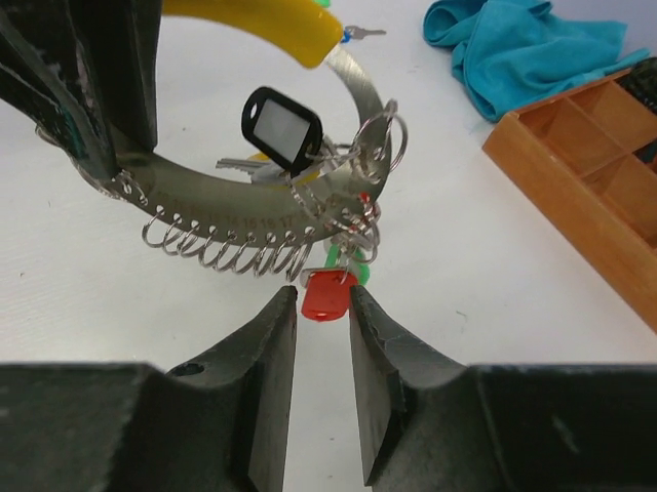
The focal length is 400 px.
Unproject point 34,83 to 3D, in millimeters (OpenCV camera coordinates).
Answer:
(-81, -45, 109)

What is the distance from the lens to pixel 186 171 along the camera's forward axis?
146mm

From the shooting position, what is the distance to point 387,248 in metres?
0.328

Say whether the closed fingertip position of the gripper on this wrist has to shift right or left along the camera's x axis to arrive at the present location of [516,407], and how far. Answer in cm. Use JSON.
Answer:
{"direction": "right", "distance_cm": 1.7}

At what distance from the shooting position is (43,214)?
0.289 metres

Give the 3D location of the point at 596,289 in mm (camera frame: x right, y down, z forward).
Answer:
(235, 37, 347)

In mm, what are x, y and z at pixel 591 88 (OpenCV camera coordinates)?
(286, -172, 431)

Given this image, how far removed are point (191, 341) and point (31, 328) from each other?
9.8cm

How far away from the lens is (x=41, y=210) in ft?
0.954

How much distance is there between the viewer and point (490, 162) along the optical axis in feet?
1.327

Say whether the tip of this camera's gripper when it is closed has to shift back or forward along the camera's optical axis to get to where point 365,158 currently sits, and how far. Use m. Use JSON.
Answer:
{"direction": "back", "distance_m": 0.022}

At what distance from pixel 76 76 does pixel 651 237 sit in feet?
1.547

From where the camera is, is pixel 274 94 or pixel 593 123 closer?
pixel 274 94

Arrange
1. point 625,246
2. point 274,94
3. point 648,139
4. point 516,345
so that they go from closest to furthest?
point 274,94 < point 516,345 < point 625,246 < point 648,139

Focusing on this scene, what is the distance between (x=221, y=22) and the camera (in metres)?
0.123

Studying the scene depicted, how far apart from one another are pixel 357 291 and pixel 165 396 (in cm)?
10.3

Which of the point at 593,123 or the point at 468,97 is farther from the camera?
the point at 468,97

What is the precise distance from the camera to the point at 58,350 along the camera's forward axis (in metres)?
0.246

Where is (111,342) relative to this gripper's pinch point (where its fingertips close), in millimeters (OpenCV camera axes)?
(-137, 44, 104)

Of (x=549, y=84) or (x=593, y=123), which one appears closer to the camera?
(x=593, y=123)

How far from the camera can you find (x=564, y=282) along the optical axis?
0.344 meters

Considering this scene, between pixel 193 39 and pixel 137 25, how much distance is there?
362mm

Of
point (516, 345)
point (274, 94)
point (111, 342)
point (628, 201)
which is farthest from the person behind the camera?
point (628, 201)

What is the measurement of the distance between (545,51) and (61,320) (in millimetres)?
516

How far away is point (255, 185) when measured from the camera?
14.1 centimetres

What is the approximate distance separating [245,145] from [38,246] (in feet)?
0.580

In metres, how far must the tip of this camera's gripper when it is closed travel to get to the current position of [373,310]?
0.038
